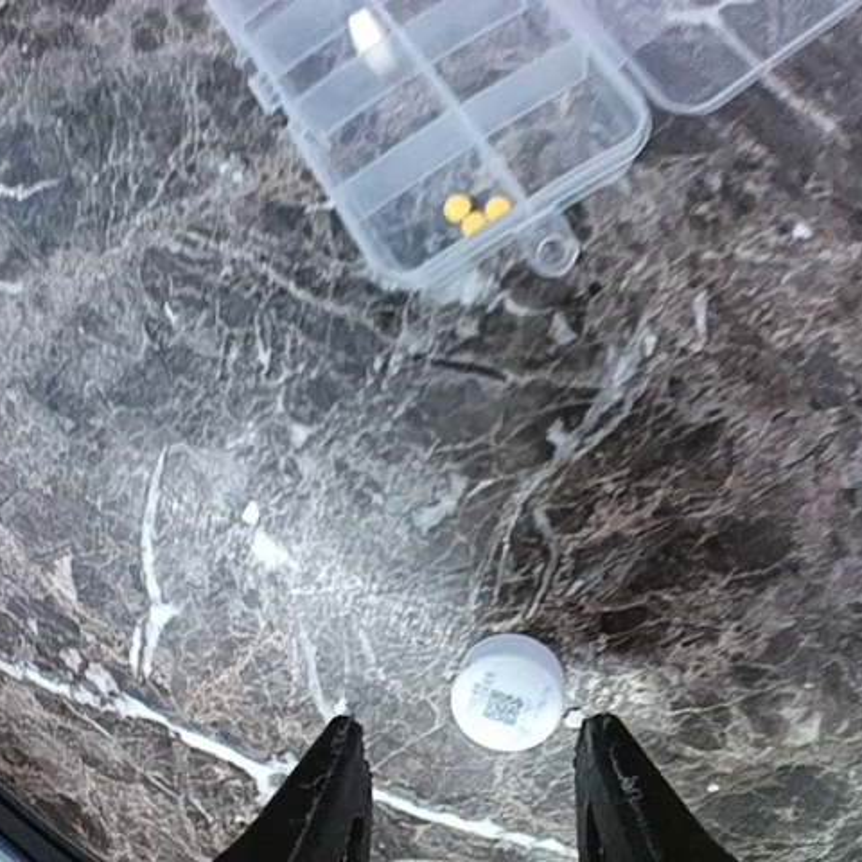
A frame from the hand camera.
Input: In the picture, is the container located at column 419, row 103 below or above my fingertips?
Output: above
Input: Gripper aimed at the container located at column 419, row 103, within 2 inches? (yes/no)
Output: no
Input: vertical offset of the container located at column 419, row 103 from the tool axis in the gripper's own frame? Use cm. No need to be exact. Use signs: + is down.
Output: -10
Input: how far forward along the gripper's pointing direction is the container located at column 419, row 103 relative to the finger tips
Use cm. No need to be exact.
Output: 9
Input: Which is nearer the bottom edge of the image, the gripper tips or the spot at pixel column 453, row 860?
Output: the spot at pixel column 453, row 860
